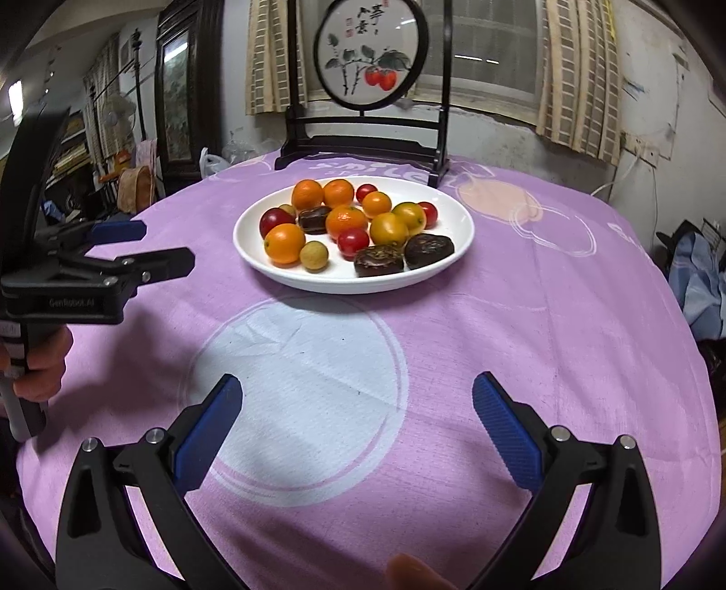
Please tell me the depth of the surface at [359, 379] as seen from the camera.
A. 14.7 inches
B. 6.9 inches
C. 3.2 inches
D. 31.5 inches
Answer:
B
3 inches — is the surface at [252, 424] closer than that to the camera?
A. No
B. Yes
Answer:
A
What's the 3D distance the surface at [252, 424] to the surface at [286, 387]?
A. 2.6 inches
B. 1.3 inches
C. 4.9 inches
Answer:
B
